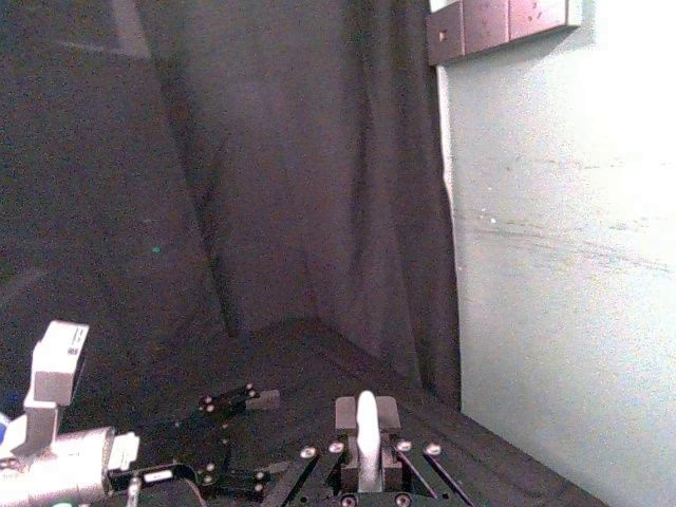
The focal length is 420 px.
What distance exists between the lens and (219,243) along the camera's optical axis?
805 mm

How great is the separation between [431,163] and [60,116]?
64.9 cm

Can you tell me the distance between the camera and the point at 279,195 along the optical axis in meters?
0.83

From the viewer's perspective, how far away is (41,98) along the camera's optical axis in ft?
2.07

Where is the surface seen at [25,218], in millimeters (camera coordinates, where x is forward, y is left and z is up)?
(656, 496, 57)

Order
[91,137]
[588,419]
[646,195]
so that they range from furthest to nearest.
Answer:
[588,419]
[91,137]
[646,195]

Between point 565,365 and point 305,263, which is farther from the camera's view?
point 305,263

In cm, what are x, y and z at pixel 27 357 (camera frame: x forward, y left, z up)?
(70.3, 52.8, -17.7)

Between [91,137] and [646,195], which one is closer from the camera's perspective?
[646,195]

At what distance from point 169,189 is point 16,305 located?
31.0cm

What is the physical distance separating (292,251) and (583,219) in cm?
53.3

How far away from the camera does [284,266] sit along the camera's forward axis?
874 millimetres

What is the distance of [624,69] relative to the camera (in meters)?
0.56

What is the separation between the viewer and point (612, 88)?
22.67 inches

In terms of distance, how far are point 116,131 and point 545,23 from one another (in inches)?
26.83

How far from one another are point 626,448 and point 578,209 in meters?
0.41

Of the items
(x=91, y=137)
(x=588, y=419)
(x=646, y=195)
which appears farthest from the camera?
(x=588, y=419)

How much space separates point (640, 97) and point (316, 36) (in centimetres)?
52.6

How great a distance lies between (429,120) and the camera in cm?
81.2

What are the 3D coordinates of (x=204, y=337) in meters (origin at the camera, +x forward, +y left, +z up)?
(0.834, 0.267, -0.168)

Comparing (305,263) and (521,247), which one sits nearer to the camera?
(521,247)

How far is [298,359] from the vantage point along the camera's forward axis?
73.7 centimetres

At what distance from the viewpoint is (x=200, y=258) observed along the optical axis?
2.604 ft
